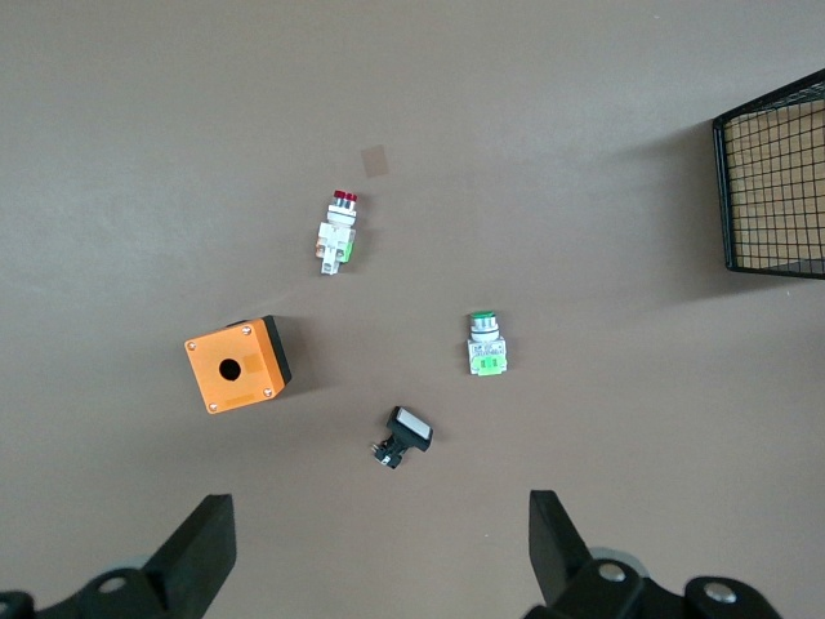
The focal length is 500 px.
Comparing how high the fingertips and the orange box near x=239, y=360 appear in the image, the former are lower.
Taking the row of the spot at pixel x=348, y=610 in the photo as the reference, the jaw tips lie above it.
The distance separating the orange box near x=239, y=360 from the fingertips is 35cm.
